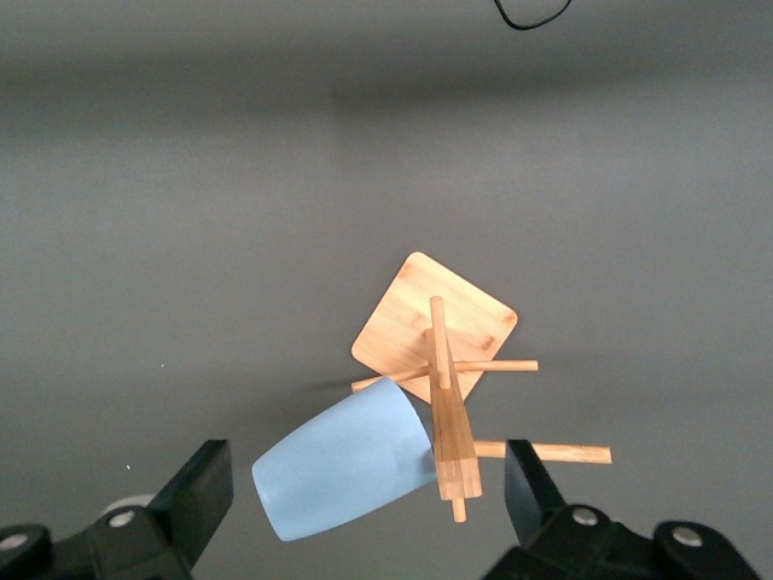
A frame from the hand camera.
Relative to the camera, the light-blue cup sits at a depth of 29 cm.
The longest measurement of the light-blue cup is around 11 cm.
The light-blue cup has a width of 7 cm.
